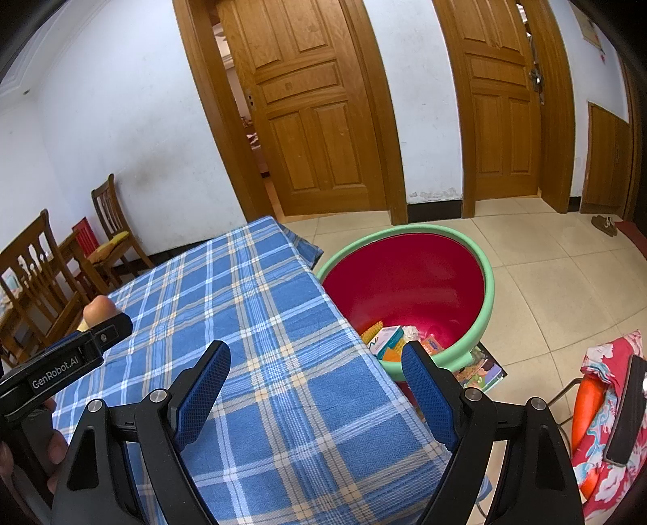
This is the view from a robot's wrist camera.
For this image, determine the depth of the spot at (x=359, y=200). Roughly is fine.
Roughly 63 in.
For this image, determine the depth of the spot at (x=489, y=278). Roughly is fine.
Roughly 10 in.
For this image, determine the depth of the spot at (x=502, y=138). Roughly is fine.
Roughly 45 in.
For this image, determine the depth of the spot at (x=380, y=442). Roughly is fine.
Roughly 6 in.
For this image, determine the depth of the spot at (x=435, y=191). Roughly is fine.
Roughly 50 in.
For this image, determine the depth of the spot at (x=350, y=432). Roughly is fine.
Roughly 6 in.
